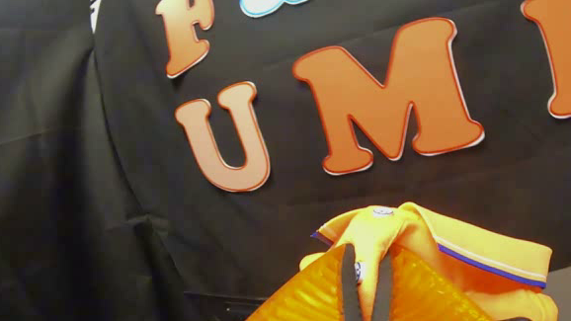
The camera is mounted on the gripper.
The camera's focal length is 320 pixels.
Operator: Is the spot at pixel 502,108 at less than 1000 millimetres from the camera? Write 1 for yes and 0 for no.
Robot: 1
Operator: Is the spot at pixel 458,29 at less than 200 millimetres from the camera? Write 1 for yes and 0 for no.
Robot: 0
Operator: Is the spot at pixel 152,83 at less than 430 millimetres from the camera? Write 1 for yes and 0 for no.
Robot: 0
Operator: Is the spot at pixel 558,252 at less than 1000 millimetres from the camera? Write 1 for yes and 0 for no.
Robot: 1
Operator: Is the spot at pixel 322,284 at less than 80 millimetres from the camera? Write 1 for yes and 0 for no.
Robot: 0
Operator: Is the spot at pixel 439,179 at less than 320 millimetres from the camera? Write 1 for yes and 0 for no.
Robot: 0
